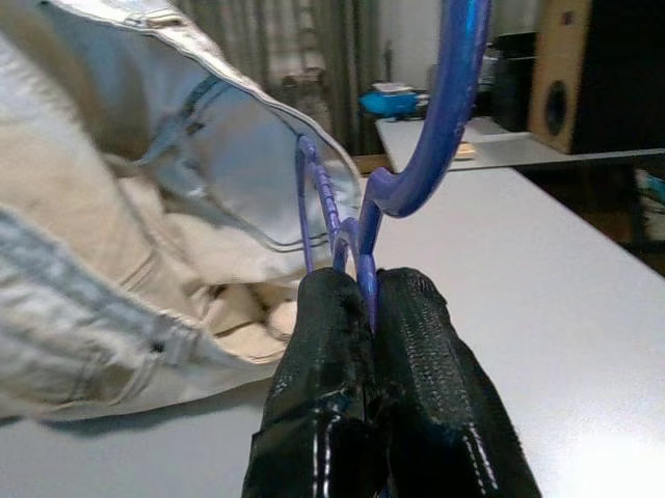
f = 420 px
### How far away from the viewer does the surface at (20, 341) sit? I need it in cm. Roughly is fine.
approx. 23 cm

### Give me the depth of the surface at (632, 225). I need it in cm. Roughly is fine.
approx. 94 cm

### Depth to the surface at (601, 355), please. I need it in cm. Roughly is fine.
approx. 33 cm

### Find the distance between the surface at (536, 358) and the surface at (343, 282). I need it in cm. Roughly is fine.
approx. 31 cm

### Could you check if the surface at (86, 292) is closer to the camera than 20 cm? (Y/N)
N

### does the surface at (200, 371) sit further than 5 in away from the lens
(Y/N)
Y

